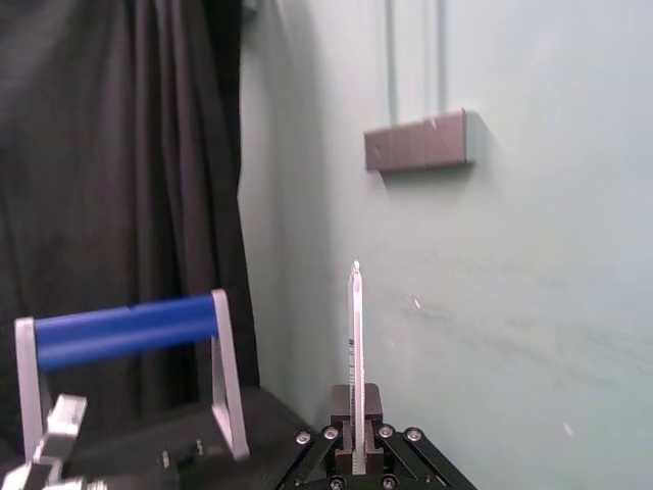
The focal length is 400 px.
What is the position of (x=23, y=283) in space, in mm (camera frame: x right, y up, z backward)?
(-896, -93, -1163)

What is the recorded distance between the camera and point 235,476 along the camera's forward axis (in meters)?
0.643

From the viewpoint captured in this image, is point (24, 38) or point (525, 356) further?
point (24, 38)

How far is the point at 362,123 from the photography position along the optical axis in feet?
3.115

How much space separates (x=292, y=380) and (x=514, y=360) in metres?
0.903

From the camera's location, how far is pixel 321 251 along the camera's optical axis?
3.825ft

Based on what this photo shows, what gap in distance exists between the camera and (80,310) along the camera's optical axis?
121.3cm

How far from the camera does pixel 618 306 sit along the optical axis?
1.828ft

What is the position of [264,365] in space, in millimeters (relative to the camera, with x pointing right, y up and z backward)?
(-264, -460, -1613)

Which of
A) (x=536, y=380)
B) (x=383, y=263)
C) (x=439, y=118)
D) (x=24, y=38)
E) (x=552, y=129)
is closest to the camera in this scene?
(x=552, y=129)

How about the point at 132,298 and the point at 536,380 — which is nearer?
the point at 536,380

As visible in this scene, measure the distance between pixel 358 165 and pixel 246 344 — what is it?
55.6 centimetres

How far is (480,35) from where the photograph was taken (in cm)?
68.1

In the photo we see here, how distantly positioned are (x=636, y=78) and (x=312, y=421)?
4.049ft

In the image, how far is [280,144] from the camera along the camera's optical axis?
128.8cm

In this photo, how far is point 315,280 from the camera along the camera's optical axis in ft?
3.978

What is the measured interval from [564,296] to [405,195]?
0.372 meters

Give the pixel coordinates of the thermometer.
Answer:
(354,327)
